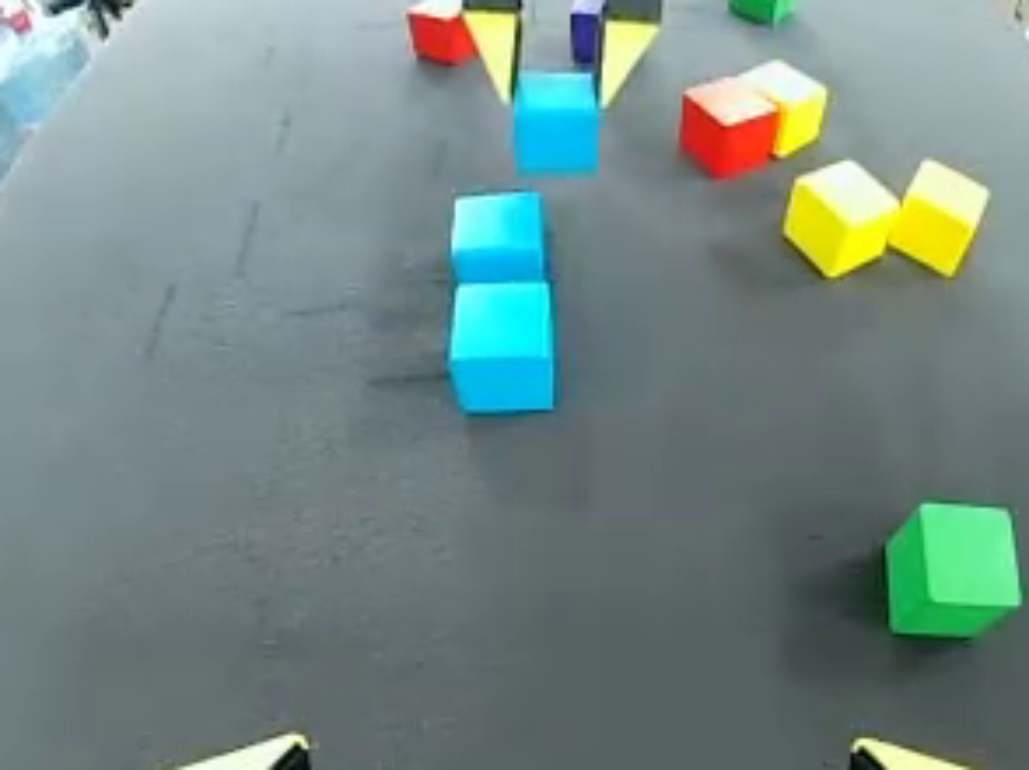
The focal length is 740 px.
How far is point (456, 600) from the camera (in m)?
0.214
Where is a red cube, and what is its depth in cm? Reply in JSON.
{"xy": [726, 117], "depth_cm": 27.3}
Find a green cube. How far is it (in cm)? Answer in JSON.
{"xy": [950, 561], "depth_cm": 18.4}
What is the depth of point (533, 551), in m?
0.220
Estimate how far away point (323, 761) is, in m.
0.192
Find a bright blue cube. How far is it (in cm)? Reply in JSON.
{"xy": [491, 229], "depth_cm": 24.5}
